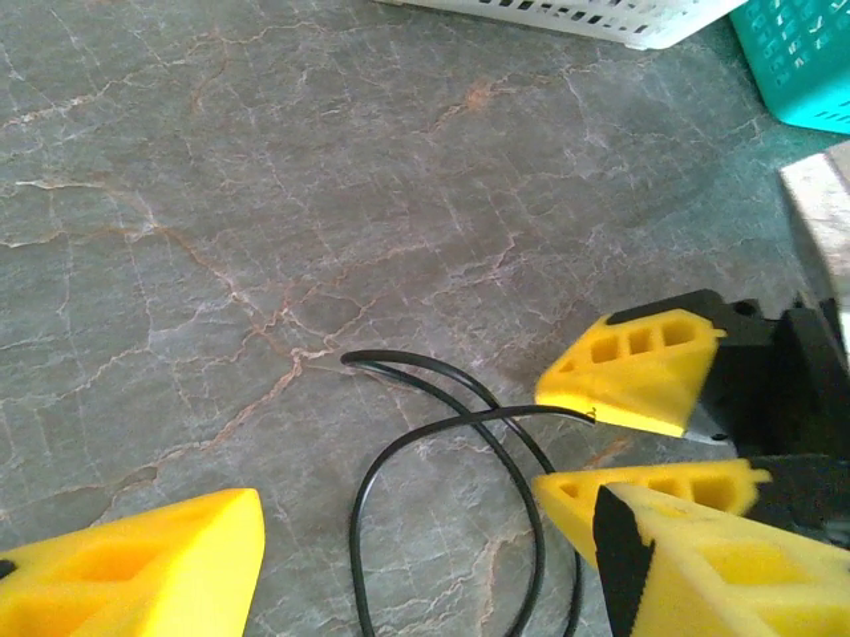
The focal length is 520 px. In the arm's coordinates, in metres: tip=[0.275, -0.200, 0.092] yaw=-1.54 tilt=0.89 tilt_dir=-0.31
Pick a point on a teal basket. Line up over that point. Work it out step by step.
Teal basket: pixel (794, 40)
Going straight down, the gripper lands at: (329, 518)
Offset right in the picture ≈ 0.246 m
Offset up in the picture ≈ 0.257 m
Picture right, in the arm's axes = (cos(yaw), sin(yaw)) = (cos(-1.54), sin(-1.54)) = (0.031, -1.000)
Picture up, in the arm's axes = (-sin(yaw), cos(yaw)) = (1.000, 0.031)
Move = offset right · picture right + offset up · picture up = 0.246 · (0.031, -1.000) + 0.257 · (1.000, 0.031) = (0.265, -0.238) m
Goal = tip + move = (0.275, -0.200) + (0.265, -0.238) = (0.540, -0.438) m
Length of the move = √(0.265² + (-0.238)²) = 0.356 m
Lined up to begin with (within 0.02 m)? 0.356 ≥ 0.02, so no
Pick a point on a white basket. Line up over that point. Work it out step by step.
White basket: pixel (635, 23)
Going straight down, the gripper lands at: (329, 518)
Offset right in the picture ≈ 0.139 m
Offset up in the picture ≈ 0.241 m
Picture right, in the arm's axes = (cos(yaw), sin(yaw)) = (cos(-1.54), sin(-1.54)) = (0.031, -1.000)
Picture up, in the arm's axes = (-sin(yaw), cos(yaw)) = (1.000, 0.031)
Move = offset right · picture right + offset up · picture up = 0.139 · (0.031, -1.000) + 0.241 · (1.000, 0.031) = (0.245, -0.132) m
Goal = tip + move = (0.275, -0.200) + (0.245, -0.132) = (0.520, -0.332) m
Length of the move = √(0.245² + (-0.132)²) = 0.278 m
Lined up to begin with (within 0.02 m)? 0.278 ≥ 0.02, so no
